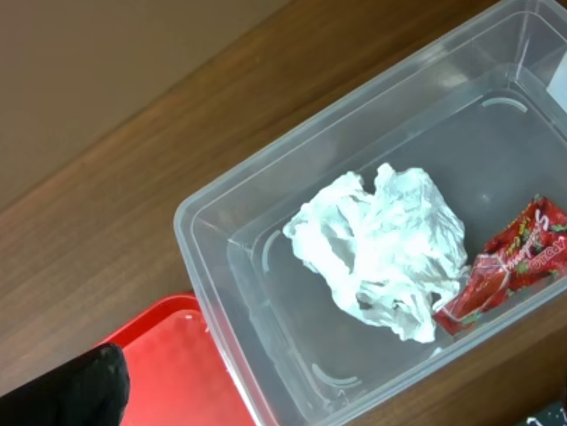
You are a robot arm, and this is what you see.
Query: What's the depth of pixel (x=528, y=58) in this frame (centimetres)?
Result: 34.8 cm.
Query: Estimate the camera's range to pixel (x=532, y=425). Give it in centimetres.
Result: 30.6 cm.
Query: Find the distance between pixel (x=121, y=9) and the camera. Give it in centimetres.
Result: 41.4 cm.
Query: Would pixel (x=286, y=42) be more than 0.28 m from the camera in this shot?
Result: Yes.
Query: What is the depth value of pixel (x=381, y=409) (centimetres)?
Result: 35.4 cm.
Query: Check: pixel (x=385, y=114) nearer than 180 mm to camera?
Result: No.
